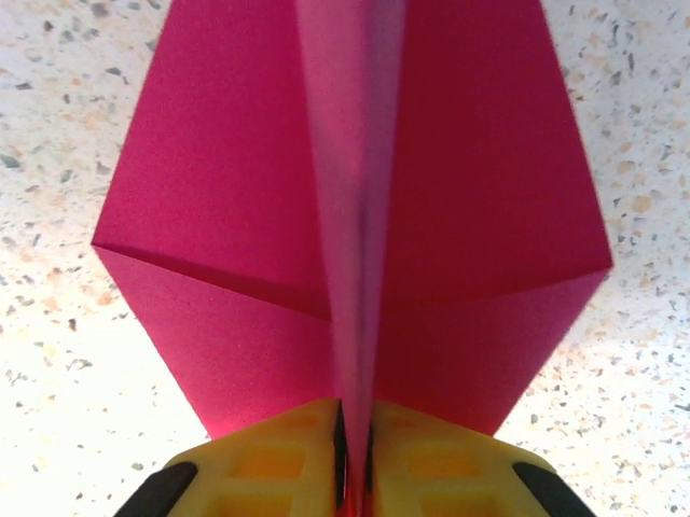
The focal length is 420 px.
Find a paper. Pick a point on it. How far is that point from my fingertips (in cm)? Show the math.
Where the fingertips would meet: at (352, 419), depth ≈ 9.3 cm
Paper: at (353, 178), depth ≈ 9.0 cm
Ahead = object depth - fingertip depth = 9.0 - 9.3 = -0.3 cm
Right of the fingertips ≈ 0.0 cm
Down from the fingertips ≈ -5.3 cm
Distance = √(ahead² + right² + down²) = √((-0.3)² + 0.0² + (-5.3)²) = 5.3 cm
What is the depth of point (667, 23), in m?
0.087
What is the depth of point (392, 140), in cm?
8.8
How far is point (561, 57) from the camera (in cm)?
8.9
